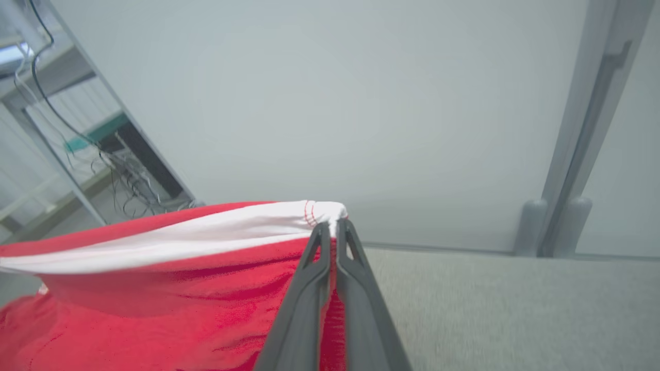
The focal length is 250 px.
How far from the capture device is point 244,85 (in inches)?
19.32

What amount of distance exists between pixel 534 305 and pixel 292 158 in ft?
1.550

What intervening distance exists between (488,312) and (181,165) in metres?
0.732

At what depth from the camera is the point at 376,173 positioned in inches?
21.08

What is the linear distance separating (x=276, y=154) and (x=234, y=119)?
0.383 feet

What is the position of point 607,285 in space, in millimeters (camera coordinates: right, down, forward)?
(278, 101, 239)

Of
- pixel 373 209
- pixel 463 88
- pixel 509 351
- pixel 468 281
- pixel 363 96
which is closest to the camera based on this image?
pixel 509 351

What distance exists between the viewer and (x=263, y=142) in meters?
0.568

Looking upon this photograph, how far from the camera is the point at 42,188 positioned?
4.668ft

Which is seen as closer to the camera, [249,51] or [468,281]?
[468,281]

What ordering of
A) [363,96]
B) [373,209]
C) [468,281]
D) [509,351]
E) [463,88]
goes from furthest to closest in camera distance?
[373,209] > [363,96] > [463,88] > [468,281] > [509,351]

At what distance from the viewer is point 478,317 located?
0.249 metres

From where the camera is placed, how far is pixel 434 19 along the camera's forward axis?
1.142 ft

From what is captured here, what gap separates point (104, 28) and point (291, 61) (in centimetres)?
40.0

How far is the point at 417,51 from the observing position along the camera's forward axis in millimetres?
378

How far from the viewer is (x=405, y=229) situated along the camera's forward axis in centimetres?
59.8

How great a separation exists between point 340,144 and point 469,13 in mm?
288

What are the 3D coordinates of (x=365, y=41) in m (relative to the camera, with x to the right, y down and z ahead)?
(0.056, -0.220, 0.390)

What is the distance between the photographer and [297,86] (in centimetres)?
46.3

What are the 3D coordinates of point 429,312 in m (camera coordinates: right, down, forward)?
(0.105, 0.134, 0.263)

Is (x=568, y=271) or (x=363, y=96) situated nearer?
(x=568, y=271)

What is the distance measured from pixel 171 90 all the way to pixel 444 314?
0.639 meters
